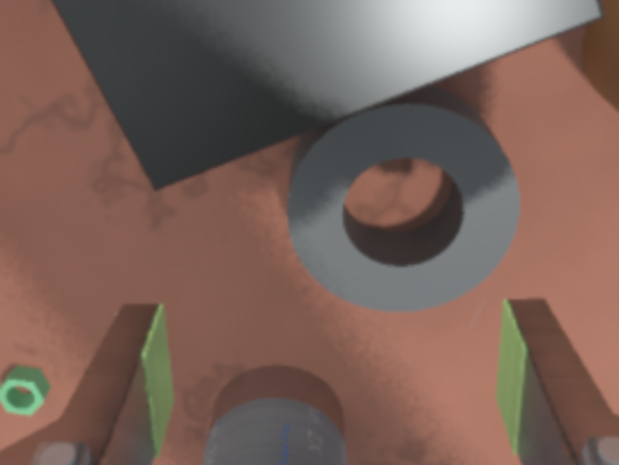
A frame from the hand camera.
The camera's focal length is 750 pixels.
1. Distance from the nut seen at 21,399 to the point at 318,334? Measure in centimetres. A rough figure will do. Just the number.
10
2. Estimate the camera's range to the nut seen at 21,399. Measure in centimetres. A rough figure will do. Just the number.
25
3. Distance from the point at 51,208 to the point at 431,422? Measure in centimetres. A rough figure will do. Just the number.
14
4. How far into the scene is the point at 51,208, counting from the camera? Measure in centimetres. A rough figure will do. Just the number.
22
